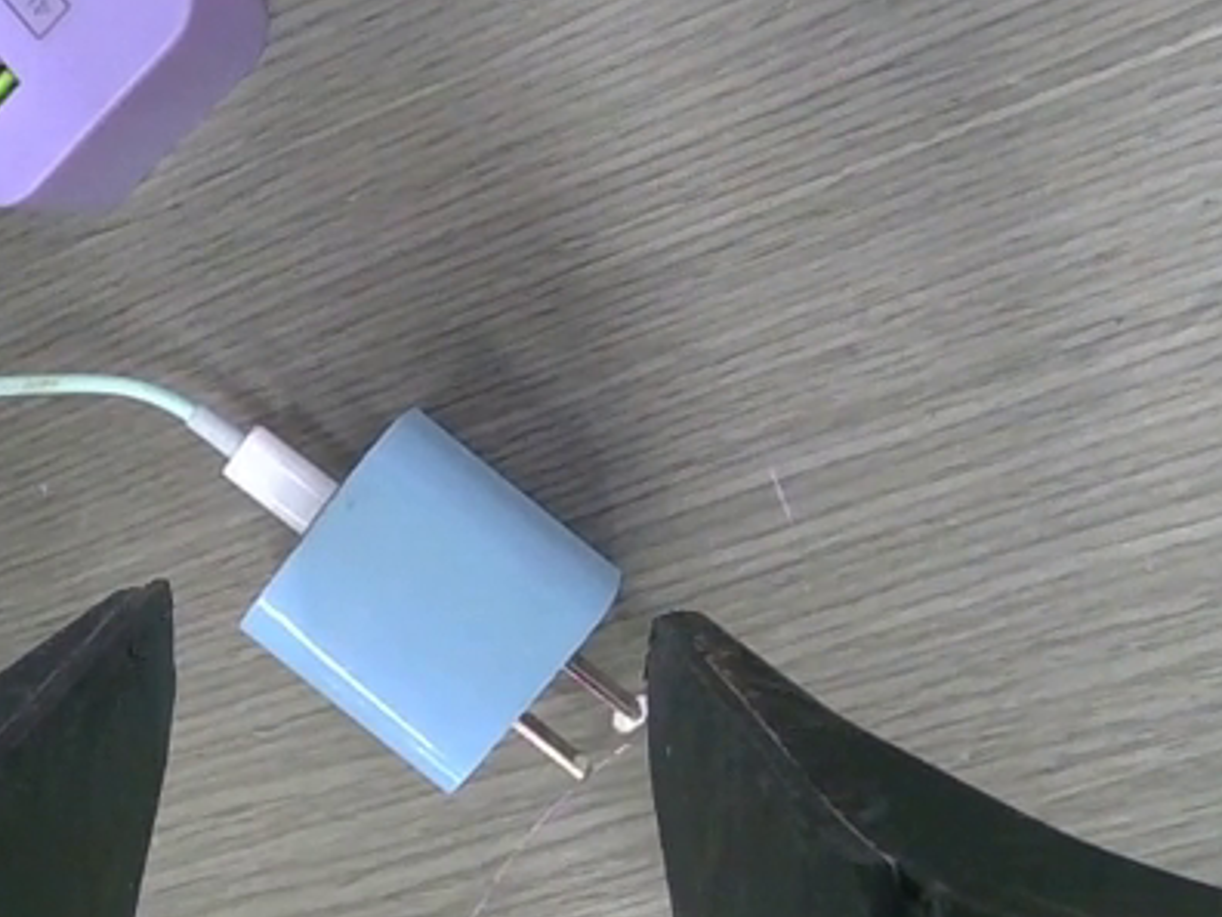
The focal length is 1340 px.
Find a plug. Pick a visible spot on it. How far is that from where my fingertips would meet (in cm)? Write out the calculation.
Where the fingertips would meet: pixel (405, 631), depth ≈ 14.9 cm
Plug: pixel (439, 597), depth ≈ 19.5 cm
Ahead = object depth − fingertip depth = 19.5 − 14.9 = 4.6 cm
Right of the fingertips ≈ 0.4 cm
Down from the fingertips ≈ 0.0 cm
Total distance = √(ahead² + right² + down²) = √(4.6² + 0.4² + 0.0²) = 4.6 cm
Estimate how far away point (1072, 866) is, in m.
0.076
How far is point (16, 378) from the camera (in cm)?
23.0
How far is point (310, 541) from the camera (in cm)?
19.8
